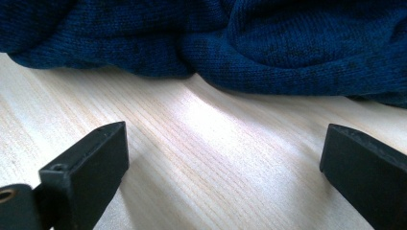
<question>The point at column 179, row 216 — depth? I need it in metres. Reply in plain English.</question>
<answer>Maybe 0.090 m.</answer>
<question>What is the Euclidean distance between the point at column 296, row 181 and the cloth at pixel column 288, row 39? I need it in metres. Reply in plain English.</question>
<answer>approx 0.066 m</answer>
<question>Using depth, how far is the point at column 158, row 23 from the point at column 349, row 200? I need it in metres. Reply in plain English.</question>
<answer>That's roughly 0.108 m.</answer>
